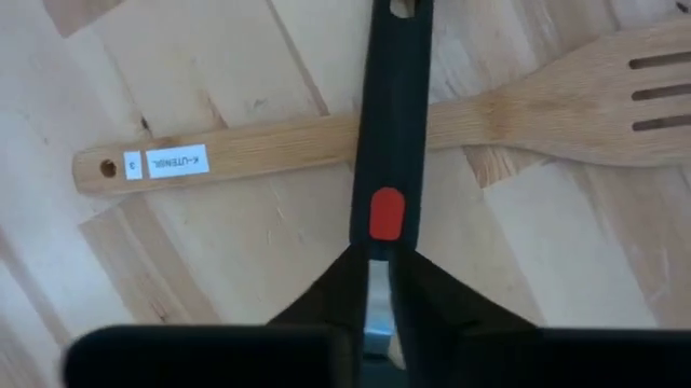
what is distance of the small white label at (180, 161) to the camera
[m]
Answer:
approximately 0.15 m
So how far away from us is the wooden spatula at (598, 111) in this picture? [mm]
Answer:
approximately 145 mm
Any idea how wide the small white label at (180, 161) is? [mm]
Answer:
approximately 12 mm
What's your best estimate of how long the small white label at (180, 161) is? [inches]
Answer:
approximately 1 in
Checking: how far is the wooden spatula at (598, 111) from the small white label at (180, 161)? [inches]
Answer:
approximately 7 in
